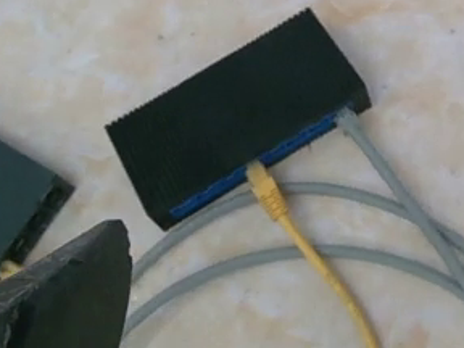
From one end to the other, the smaller ribbed black box at <255, 105> is roughly 13.7 cm.
